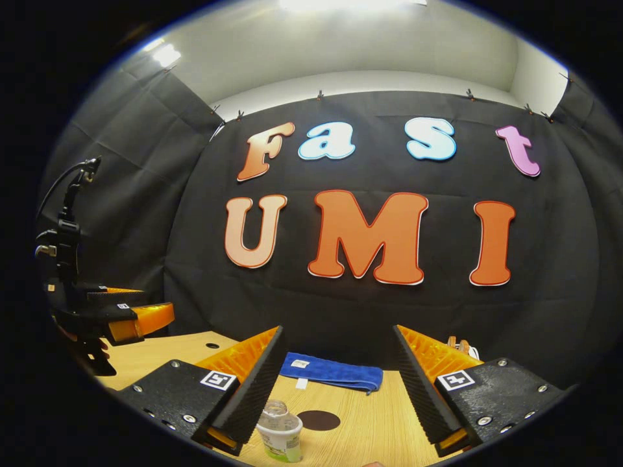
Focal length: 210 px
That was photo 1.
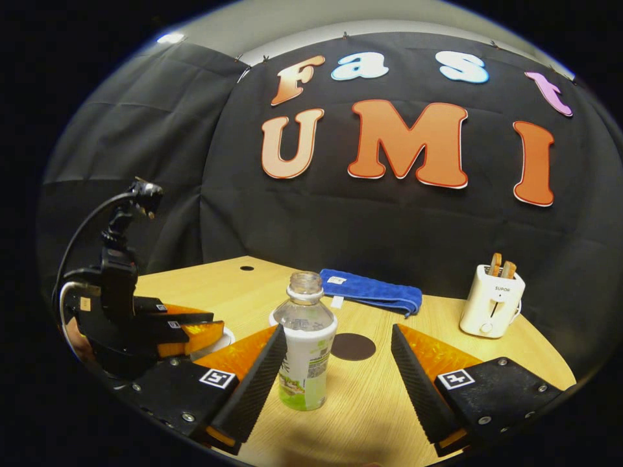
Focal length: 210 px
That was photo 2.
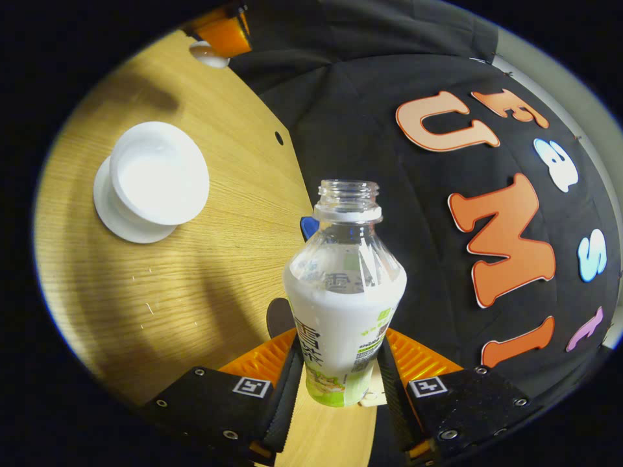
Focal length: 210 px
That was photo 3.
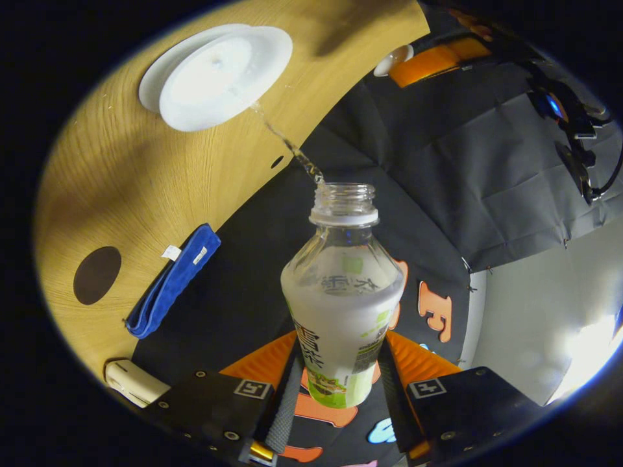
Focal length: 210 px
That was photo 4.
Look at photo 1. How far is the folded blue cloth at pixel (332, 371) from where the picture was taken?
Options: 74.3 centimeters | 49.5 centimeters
49.5 centimeters
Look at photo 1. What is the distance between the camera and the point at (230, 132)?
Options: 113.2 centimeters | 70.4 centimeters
113.2 centimeters
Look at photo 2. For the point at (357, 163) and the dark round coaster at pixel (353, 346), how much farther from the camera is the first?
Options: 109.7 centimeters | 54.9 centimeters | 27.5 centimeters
27.5 centimeters
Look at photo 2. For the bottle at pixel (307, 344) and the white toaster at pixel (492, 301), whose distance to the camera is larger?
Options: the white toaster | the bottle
the white toaster
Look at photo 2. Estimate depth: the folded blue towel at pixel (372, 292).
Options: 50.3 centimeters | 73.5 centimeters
50.3 centimeters
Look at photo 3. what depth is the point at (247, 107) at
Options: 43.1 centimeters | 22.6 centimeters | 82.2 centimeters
43.1 centimeters
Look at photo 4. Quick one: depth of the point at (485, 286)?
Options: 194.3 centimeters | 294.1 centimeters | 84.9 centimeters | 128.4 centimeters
128.4 centimeters
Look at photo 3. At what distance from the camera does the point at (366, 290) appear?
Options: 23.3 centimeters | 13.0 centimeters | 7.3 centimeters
7.3 centimeters
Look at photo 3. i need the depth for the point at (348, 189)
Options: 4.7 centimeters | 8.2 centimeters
8.2 centimeters
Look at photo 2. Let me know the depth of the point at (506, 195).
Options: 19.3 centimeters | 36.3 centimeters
36.3 centimeters
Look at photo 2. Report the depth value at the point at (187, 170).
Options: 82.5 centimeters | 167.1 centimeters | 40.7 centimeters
82.5 centimeters
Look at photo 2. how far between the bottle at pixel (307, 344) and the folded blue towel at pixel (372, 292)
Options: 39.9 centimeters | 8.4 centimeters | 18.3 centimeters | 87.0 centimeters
39.9 centimeters
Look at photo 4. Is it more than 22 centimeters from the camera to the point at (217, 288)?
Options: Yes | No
Yes
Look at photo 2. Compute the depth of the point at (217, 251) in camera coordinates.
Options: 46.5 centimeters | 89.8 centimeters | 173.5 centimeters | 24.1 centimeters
89.8 centimeters
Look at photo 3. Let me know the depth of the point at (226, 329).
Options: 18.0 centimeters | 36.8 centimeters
18.0 centimeters
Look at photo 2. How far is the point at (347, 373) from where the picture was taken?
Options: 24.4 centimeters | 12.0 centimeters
24.4 centimeters
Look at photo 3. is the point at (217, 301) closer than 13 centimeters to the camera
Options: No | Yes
No
